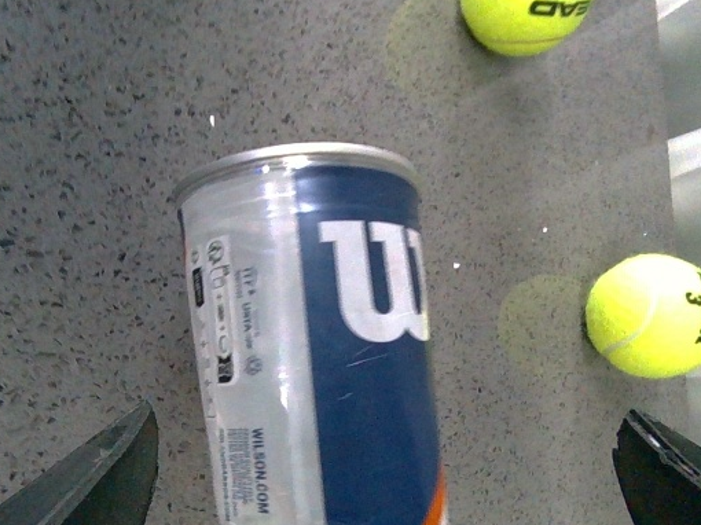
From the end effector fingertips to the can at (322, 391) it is 20mm.
